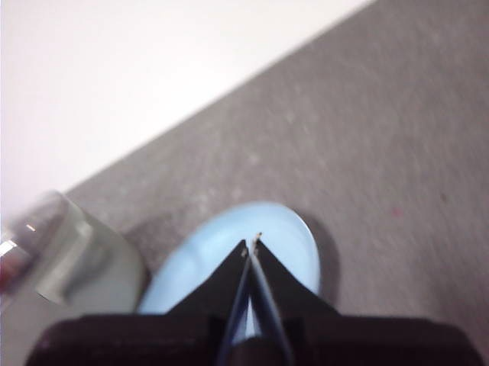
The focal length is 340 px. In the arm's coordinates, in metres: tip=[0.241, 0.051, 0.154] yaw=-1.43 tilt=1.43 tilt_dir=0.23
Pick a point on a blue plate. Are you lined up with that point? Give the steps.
Blue plate: at (283, 229)
Where the gripper would land if it went straight down: below the image
Gap right in the image ~ -0.035 m
Gap up in the image ~ 0.167 m
Image right, in the arm's axes = (cos(yaw), sin(yaw)) = (cos(-1.43), sin(-1.43)) = (0.140, -0.990)
Image up, in the arm's axes = (-sin(yaw), cos(yaw)) = (0.990, 0.140)
Move = gap right * image right + gap up * image up = -0.035 * (0.140, -0.990) + 0.167 * (0.990, 0.140) = (0.160, 0.058) m
Target = tip + move = (0.241, 0.051) + (0.160, 0.058) = (0.401, 0.109) m
Length of the move = sqrt(0.160**2 + 0.058**2) = 0.170 m
Lined up (within 0.02 m)? 0.170 >= 0.02, so no
